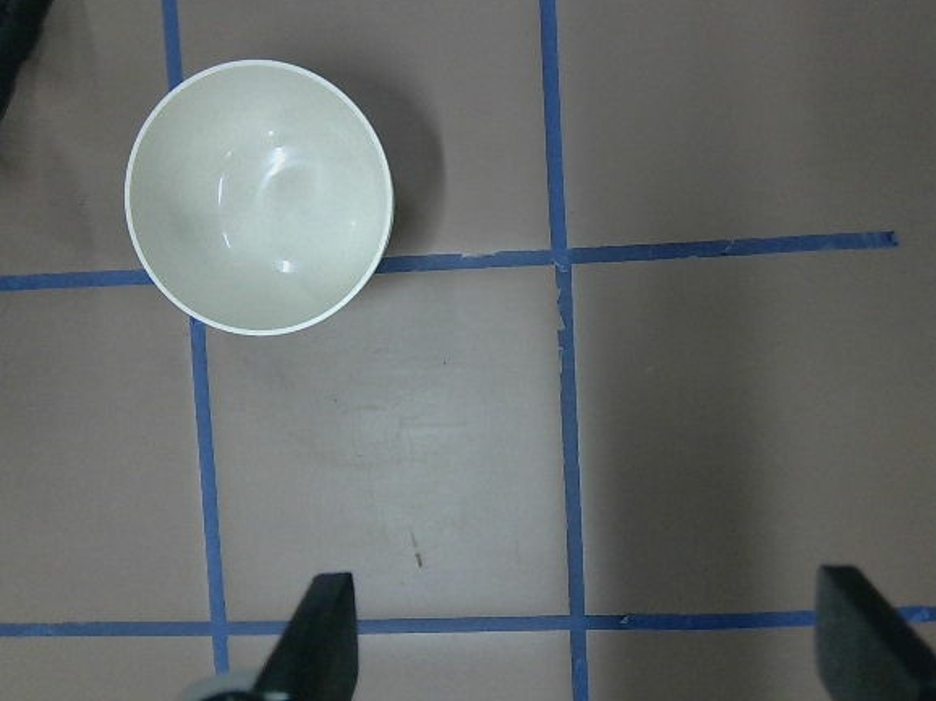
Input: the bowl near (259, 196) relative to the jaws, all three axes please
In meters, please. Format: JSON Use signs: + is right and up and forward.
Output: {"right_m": -0.179, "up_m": 0.099, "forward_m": 0.326}
